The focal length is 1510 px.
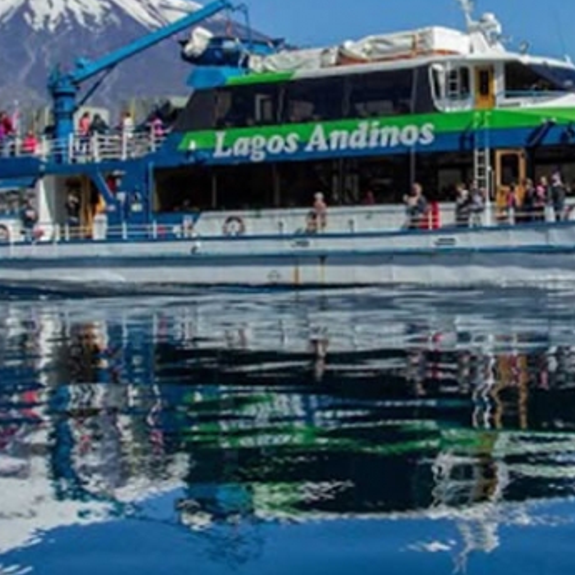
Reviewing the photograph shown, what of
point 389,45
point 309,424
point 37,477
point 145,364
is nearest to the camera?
point 37,477

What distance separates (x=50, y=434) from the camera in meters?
10.2

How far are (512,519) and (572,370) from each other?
20.9 ft

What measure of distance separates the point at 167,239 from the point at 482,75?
24.4 ft

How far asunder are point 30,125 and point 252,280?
10.1m

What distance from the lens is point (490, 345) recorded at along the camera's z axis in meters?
16.1

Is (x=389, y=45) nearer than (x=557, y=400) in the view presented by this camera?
No

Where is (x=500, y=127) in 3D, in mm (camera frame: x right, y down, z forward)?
(4052, -3042, 28746)

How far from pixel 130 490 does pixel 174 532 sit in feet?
3.50

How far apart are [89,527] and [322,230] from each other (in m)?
23.2

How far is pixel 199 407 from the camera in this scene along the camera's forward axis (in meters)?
11.4

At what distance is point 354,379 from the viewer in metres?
13.1

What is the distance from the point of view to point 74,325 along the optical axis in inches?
824

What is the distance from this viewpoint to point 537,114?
93.8 feet

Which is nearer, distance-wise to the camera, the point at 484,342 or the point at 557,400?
the point at 557,400

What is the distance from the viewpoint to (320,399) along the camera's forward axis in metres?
11.8

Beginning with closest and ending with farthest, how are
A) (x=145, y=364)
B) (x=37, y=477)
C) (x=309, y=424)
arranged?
(x=37, y=477), (x=309, y=424), (x=145, y=364)

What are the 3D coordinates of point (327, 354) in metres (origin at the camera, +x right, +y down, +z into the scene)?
(0.41, 0.68, 15.53)

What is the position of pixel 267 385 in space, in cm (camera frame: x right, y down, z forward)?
(-17, 83, 1280)

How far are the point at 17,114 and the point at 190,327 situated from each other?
64.3ft

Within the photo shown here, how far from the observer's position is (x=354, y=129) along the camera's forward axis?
30274mm

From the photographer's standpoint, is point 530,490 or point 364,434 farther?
point 364,434

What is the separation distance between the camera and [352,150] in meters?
30.3
